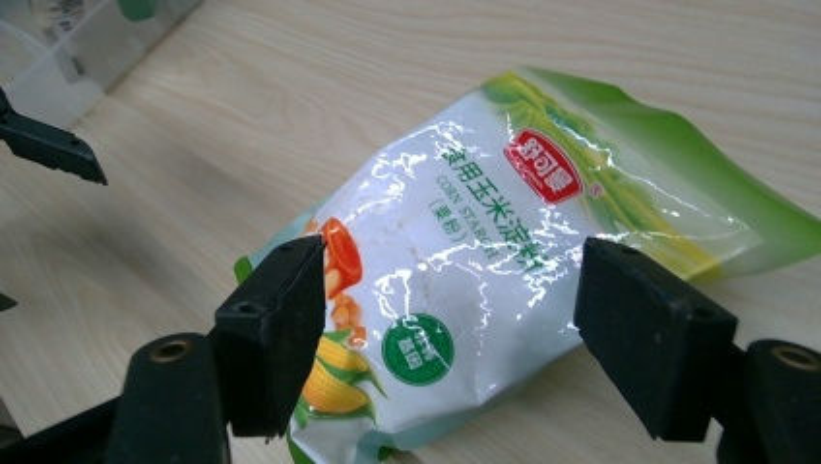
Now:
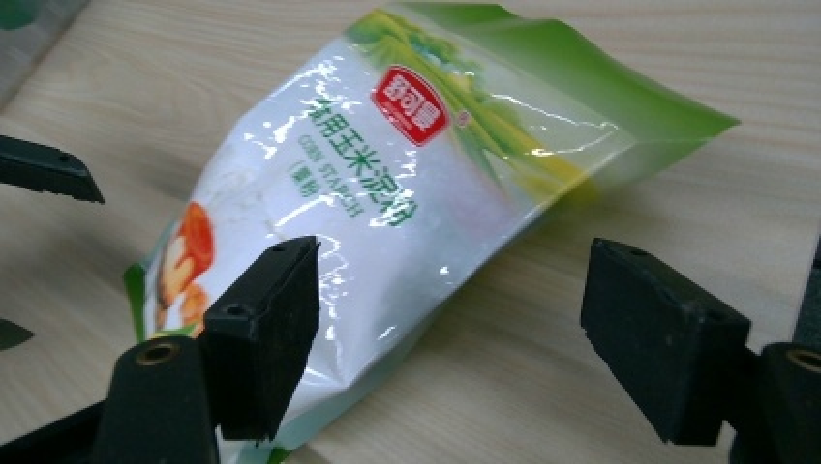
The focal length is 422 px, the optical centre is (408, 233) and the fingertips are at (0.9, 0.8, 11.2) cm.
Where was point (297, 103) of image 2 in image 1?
[432, 145]
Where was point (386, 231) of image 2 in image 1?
[519, 275]
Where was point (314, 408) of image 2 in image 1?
[443, 419]
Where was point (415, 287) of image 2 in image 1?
[551, 329]
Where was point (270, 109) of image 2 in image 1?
[407, 146]
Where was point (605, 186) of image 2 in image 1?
[731, 273]
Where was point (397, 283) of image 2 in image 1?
[533, 323]
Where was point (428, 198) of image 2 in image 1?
[560, 253]
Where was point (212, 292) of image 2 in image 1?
[362, 304]
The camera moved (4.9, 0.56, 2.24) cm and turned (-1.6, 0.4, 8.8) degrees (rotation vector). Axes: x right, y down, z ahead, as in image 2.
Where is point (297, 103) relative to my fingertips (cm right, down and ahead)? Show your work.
Same point in image 1: (432, 145)
Lens distortion: small
With the camera's turn undone = (432, 145) rotated by (1.6, -0.4, -8.8) degrees = (414, 130)
Disparity in x = 414 - 297 = 117 px
Pixels from centre = 414 - 408 = 6 px
Depth = (focal length * move right - pixels from centre * move ahead) / disparity = (422 * 4.9 - 6 * 2.24) / 117 = (2067.8 - 13.44) / 117 = 2054.36 / 117 = 17.6 cm
Right of the camera = (x - centre x) * depth / focal length = (297 - 408) * 17.6 / 422 = -4.6 cm
Down from the camera = (y - centre y) * depth / focal length = (103 - 233) * 17.6 / 422 = -5.4 cm
From the fingertips = (right, down, depth) - fingertips = (-4.6, -5.4, 17.6) - (0.9, 0.8, 11.2) = (-5.5, -6.2, 6.4) cm
Between the fingers? no
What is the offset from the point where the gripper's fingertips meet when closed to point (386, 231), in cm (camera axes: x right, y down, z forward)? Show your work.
Same point in image 1: (519, 275)
Lens distortion: small
With the camera's turn undone = (519, 275) rotated by (1.6, -0.4, -8.8) degrees = (520, 246)
Disparity in x = 520 - 386 = 134 px
Pixels from centre = 520 - 408 = 112 px
Depth = (focal length * move right - pixels from centre * move ahead) / disparity = (422 * 4.9 - 112 * 2.24) / 134 = (2067.8 - 250.88) / 134 = 1816.92 / 134 = 13.6 cm
Right of the camera = (x - centre x) * depth / focal length = (386 - 408) * 13.6 / 422 = -0.7 cm
Down from the camera = (y - centre y) * depth / focal length = (231 - 233) * 13.6 / 422 = -0.1 cm
From the fingertips = (right, down, depth) - fingertips = (-0.7, -0.1, 13.6) - (0.9, 0.8, 11.2) = (-1.6, -0.9, 2.4) cm
Between the fingers? no
